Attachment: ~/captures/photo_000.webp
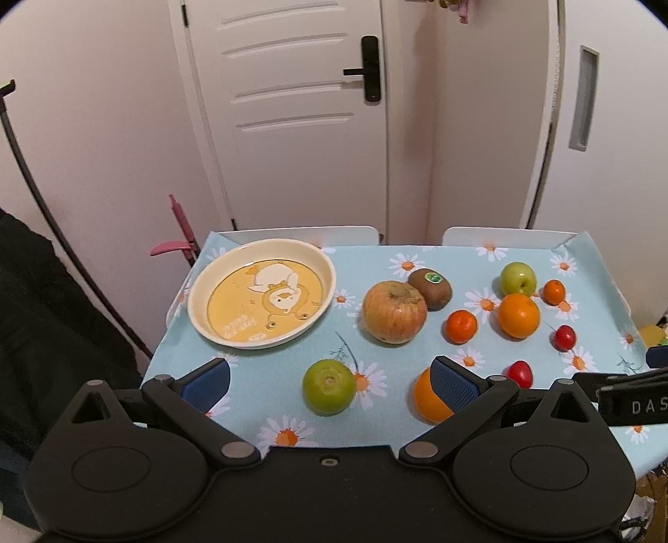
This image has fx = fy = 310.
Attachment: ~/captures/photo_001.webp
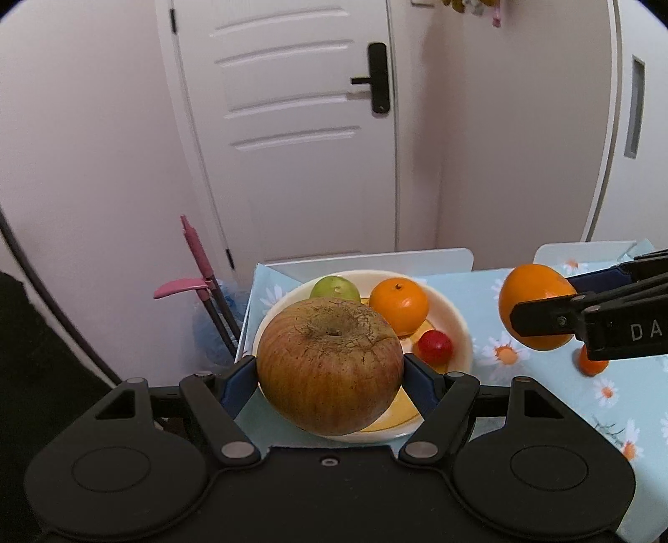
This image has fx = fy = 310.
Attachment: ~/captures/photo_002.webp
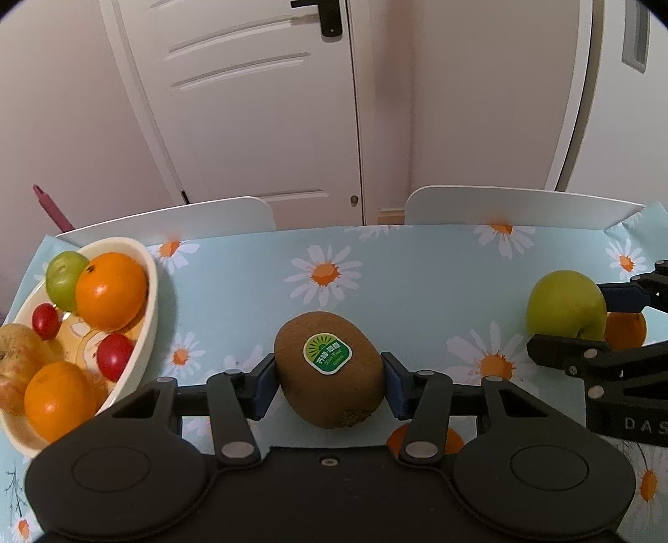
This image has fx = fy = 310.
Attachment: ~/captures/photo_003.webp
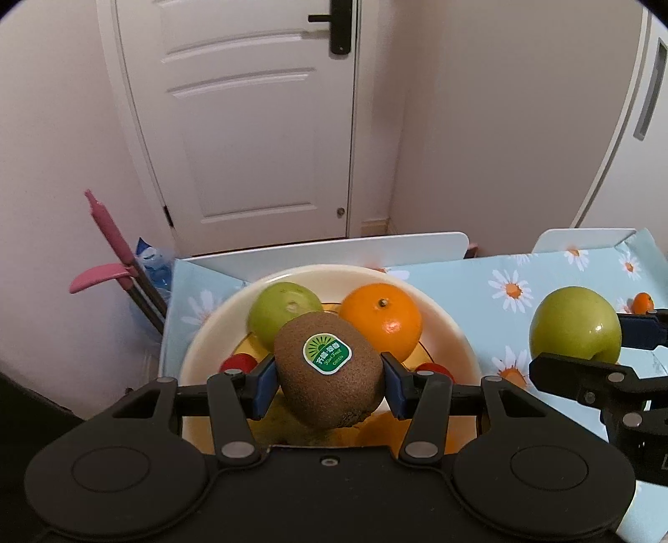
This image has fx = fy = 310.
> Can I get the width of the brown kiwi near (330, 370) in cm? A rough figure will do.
Approximately 5 centimeters
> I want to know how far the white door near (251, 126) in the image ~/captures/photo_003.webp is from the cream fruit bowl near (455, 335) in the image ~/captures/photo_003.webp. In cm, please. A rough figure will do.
Approximately 103 centimeters
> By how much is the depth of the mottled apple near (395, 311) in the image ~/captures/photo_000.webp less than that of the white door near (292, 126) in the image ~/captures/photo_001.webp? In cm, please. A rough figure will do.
73 centimeters
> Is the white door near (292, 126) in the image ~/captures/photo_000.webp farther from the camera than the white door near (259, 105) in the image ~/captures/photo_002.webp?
Yes
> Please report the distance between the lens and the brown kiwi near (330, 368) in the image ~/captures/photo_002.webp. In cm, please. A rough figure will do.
Approximately 13 centimeters
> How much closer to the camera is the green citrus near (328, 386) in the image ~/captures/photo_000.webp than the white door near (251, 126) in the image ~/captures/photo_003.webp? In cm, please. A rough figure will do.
68 centimeters
